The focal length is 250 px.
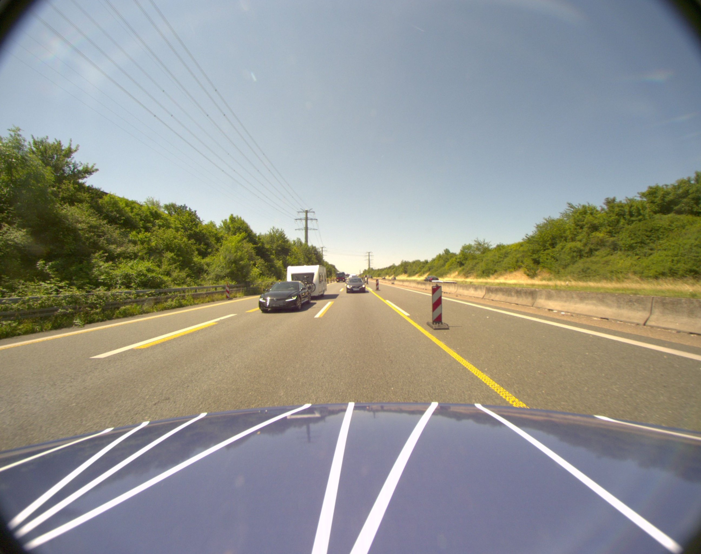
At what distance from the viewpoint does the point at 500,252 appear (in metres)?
53.4

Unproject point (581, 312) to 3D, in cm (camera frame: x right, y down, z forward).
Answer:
(776, 111, 833)

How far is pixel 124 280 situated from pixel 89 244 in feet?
10.4

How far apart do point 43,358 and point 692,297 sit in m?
33.8

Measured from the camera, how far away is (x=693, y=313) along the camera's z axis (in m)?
5.67

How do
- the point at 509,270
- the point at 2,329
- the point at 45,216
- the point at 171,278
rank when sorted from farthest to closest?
1. the point at 509,270
2. the point at 171,278
3. the point at 45,216
4. the point at 2,329

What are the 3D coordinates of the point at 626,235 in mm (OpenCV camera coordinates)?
(31782, -5069, 28459)

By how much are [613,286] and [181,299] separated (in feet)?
120

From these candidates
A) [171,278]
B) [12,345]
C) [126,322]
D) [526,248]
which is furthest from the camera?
[526,248]

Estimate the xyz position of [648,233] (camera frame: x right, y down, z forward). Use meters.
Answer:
(32.29, -4.99, 26.83)

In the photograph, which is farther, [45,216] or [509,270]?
[509,270]

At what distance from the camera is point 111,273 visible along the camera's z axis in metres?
12.6

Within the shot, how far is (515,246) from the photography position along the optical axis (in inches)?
1954

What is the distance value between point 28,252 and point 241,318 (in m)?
10.3

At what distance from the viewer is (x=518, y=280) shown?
4194cm

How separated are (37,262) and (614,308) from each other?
23.2m

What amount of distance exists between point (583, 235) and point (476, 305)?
115 ft

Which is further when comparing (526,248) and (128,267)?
(526,248)

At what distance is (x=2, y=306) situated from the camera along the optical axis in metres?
7.82

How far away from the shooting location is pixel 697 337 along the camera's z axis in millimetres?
5445

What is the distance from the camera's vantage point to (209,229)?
106 feet

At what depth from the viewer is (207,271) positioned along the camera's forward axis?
77.8 feet

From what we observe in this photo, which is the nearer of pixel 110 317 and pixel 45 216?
pixel 110 317
